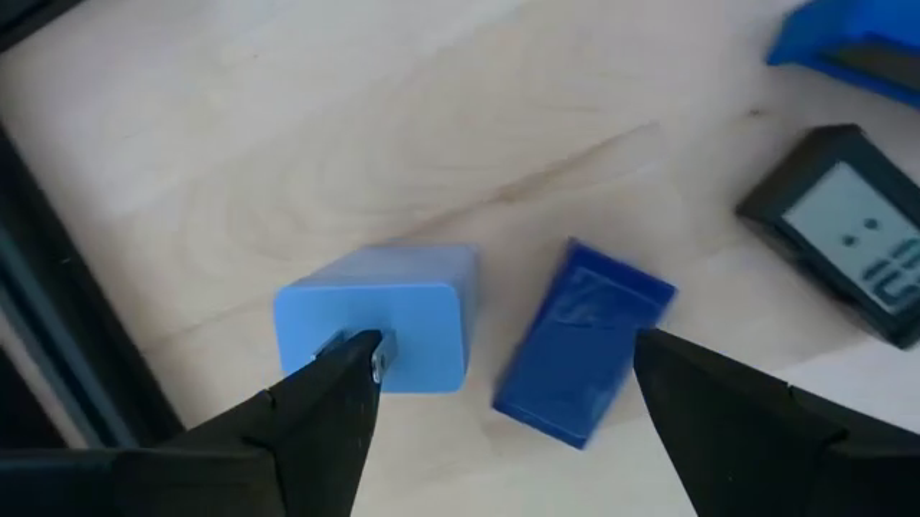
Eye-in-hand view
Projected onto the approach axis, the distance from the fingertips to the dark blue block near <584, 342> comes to 3.1 cm.
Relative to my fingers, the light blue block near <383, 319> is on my left.
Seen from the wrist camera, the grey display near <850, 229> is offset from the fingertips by 9.9 cm right.
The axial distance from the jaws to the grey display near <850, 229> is 3.0 cm.
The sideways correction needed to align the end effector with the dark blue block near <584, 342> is 2.7 cm right.
